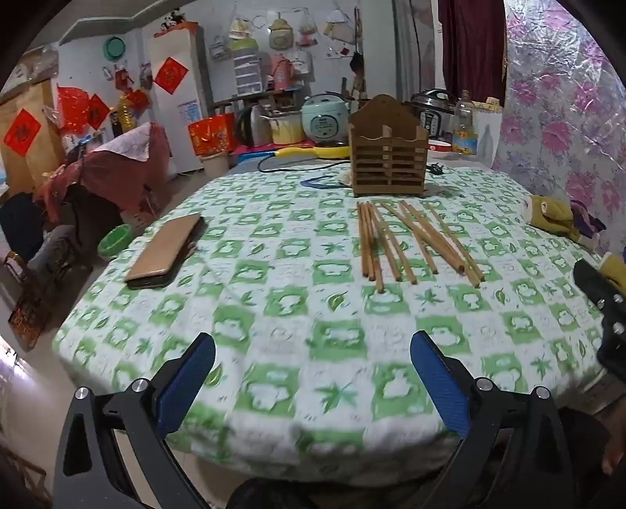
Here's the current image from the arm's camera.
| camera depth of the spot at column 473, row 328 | 0.180 m |
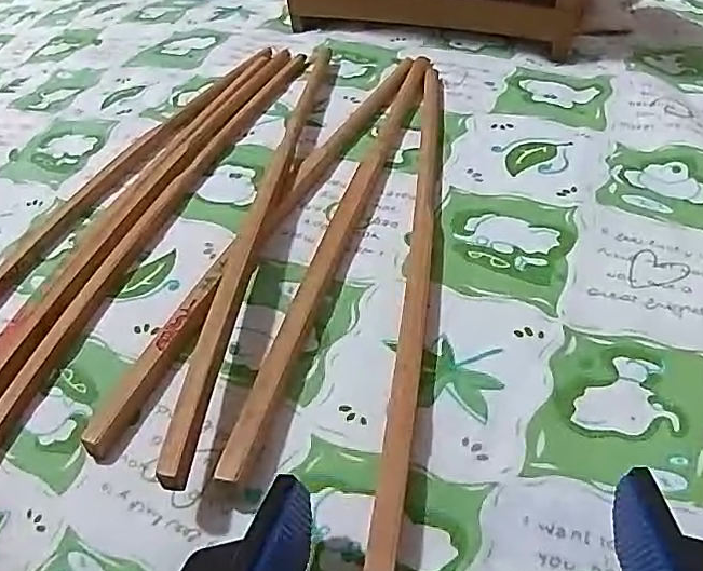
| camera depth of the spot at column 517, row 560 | 0.120 m |
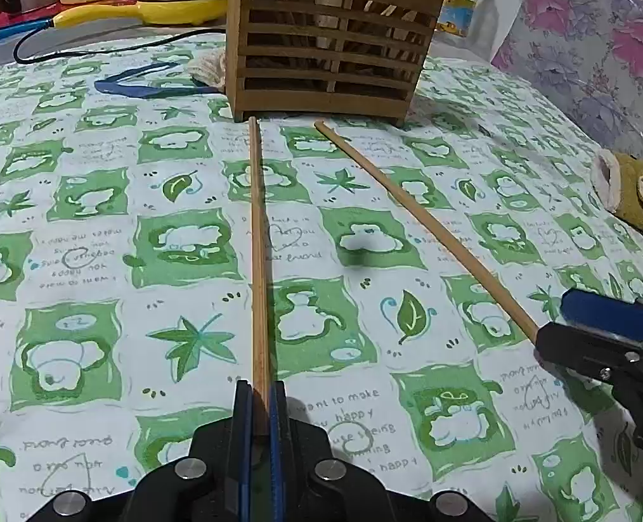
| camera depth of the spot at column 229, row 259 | 0.166 m |
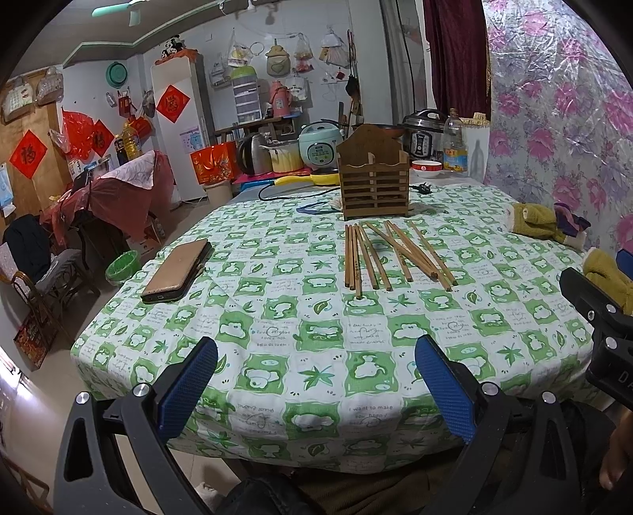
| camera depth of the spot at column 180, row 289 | 0.315 m |
